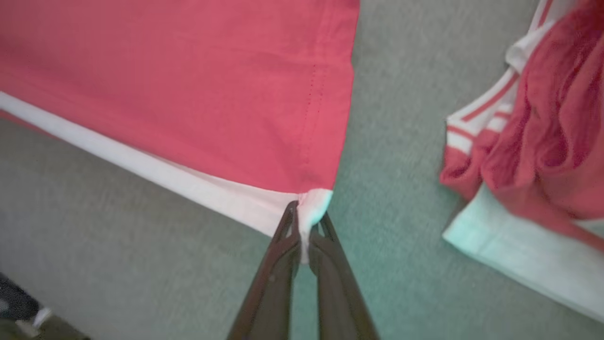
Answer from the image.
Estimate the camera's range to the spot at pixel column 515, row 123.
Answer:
Its depth is about 11.2 cm.
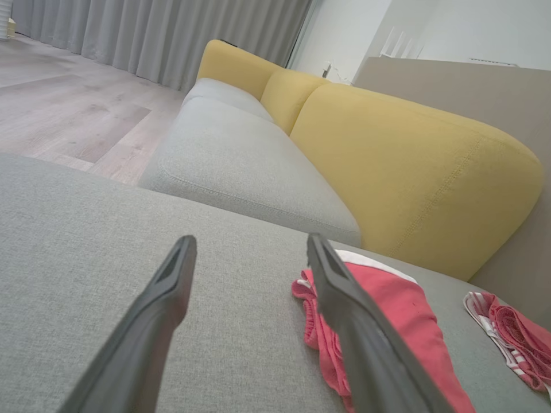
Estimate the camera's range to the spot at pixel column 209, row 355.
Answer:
Its depth is about 21.1 cm.
